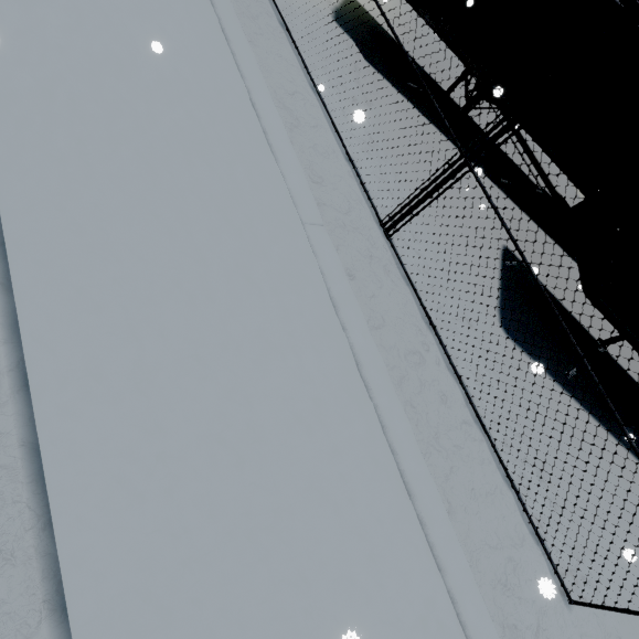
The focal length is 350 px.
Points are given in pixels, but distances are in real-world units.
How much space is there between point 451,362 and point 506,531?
1977 millimetres

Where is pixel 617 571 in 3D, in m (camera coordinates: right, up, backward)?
(4.34, -3.66, -5.09)

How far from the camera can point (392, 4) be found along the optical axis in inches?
426

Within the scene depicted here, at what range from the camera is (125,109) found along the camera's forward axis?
10.6 ft

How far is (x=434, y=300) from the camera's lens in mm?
5058

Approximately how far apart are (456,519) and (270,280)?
3085mm

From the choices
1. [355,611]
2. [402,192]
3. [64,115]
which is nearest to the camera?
[355,611]

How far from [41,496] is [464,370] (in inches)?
177

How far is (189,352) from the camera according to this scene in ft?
8.74

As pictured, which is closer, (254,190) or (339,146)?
(254,190)

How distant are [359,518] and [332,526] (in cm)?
27

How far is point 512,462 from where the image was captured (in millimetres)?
4530

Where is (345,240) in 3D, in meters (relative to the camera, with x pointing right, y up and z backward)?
(0.34, 1.02, -4.51)

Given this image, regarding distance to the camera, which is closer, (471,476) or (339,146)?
(471,476)

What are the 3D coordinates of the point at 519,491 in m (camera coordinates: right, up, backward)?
(2.43, -2.09, -4.26)

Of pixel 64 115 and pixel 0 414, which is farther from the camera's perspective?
pixel 64 115

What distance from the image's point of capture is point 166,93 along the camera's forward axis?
362cm

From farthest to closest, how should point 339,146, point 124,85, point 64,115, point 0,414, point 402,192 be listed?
point 402,192 > point 339,146 > point 124,85 > point 64,115 > point 0,414

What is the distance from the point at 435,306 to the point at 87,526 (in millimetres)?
4439

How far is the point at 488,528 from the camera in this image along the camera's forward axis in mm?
3833

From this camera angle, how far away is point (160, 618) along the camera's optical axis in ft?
6.44

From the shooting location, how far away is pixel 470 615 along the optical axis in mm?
3031

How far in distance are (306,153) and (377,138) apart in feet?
7.22
